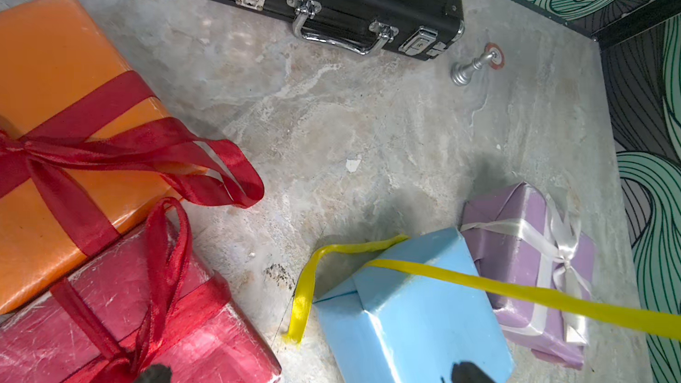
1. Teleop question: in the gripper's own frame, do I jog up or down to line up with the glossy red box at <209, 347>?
down
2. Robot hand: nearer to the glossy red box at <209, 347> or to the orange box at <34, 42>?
the glossy red box
